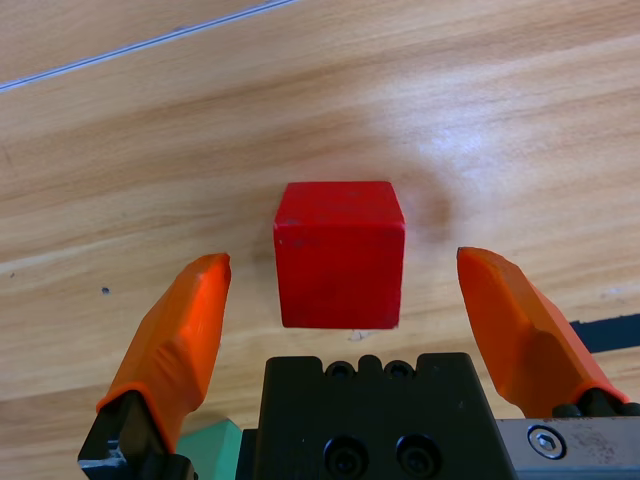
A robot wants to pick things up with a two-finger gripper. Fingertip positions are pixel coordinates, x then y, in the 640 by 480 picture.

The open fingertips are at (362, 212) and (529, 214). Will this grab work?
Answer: No

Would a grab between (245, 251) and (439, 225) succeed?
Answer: Yes

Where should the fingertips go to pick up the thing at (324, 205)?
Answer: [[260, 237], [420, 238]]

